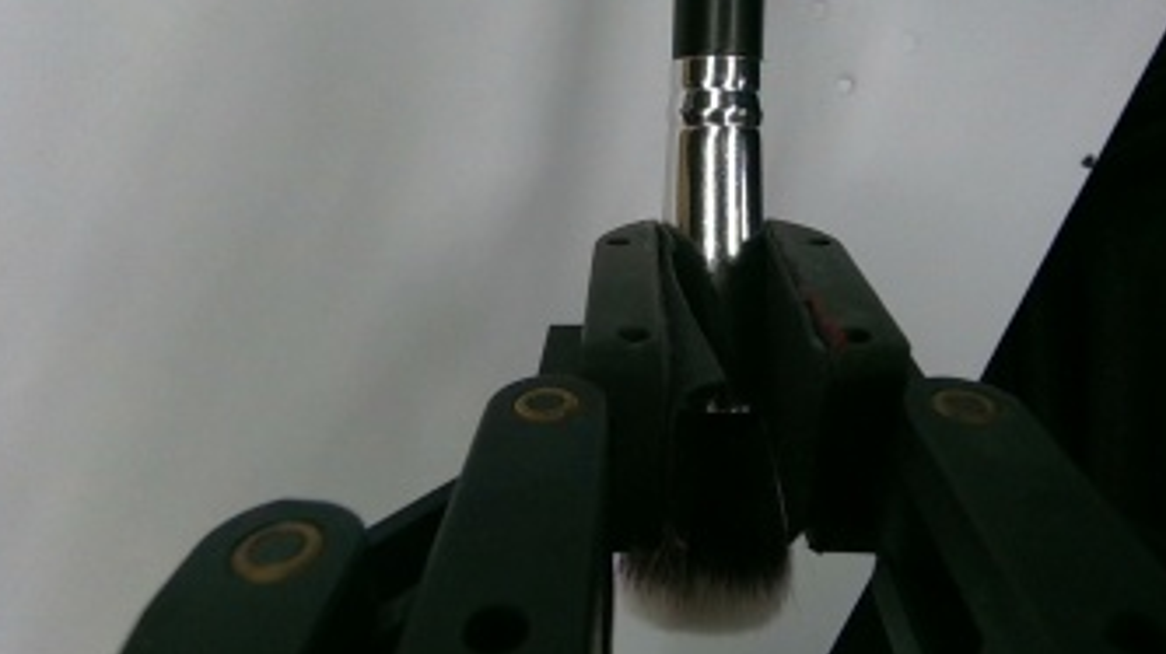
### What is the maximum extent of the silver ferrule?
A) 1.2 centimetres
B) 2.5 centimetres
B

### Give your best guess for how wide the silver ferrule is.
1.0 centimetres

### Measure how far the bristles @ (x=702, y=582) and the silver ferrule @ (x=712, y=159) are from each other.
A) 4.7 centimetres
B) 9.8 centimetres
C) 2.3 centimetres
D) 1.1 centimetres
A

